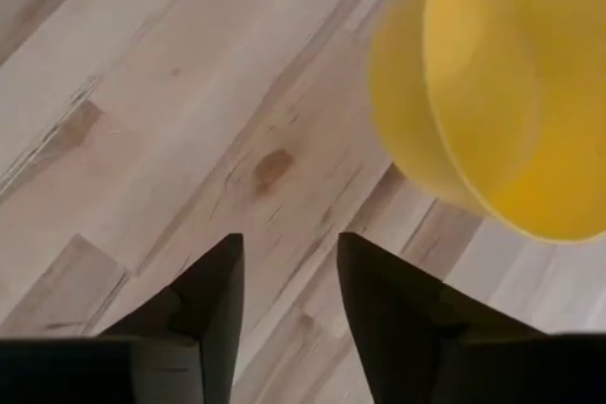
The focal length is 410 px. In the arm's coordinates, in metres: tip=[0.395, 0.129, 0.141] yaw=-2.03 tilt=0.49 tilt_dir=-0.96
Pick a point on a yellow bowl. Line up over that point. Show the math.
Yellow bowl: pixel (527, 91)
Spot straight below the gripper: (214, 226)
Offset right in the picture ≈ 0.115 m
Offset up in the picture ≈ 0.061 m
Picture right, in the arm's axes = (cos(yaw), sin(yaw)) = (cos(-2.03), sin(-2.03)) = (-0.443, -0.896)
Picture up, in the arm's axes = (-sin(yaw), cos(yaw)) = (0.896, -0.443)
Move = offset right × picture right + offset up × picture up = 0.115 × (-0.443, -0.896) + 0.061 × (0.896, -0.443) = (0.004, -0.130) m
Goal = tip + move = (0.395, 0.129) + (0.004, -0.130) = (0.399, -0.001) m
Distance to move = √(0.004² + (-0.130)²) = 0.130 m
Already lined up (within 0.02 m)? 0.130 ≥ 0.02, so no
